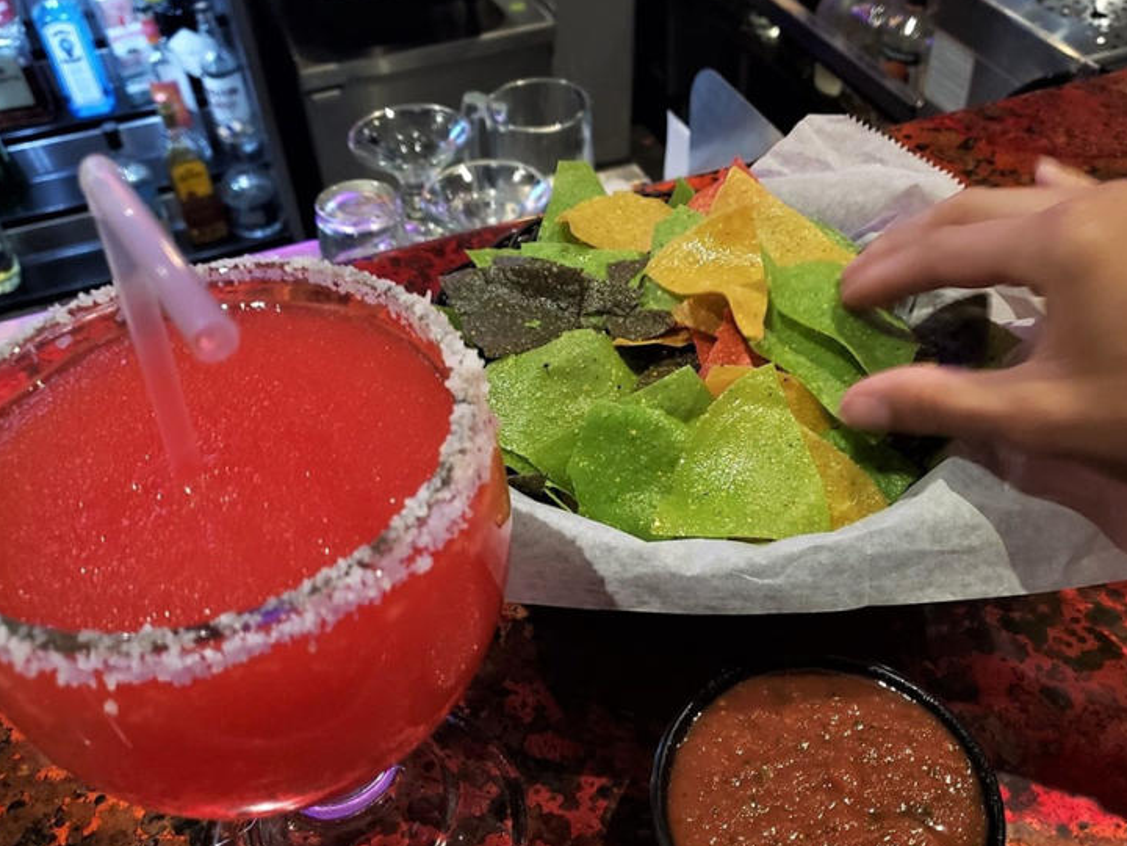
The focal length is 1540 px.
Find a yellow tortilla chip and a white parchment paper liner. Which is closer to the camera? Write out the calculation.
Yellow tortilla chip: pixel (777, 223), depth ≈ 69.2 cm
White parchment paper liner: pixel (919, 530), depth ≈ 54.7 cm
Compare the depths: 54.7 < 69.2
Answer: white parchment paper liner
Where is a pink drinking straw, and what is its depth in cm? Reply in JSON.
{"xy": [154, 296], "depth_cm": 40.9}
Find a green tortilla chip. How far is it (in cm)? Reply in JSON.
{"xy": [745, 470], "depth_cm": 57.9}
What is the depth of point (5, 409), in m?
0.45
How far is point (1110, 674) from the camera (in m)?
0.57
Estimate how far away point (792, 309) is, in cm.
64.0
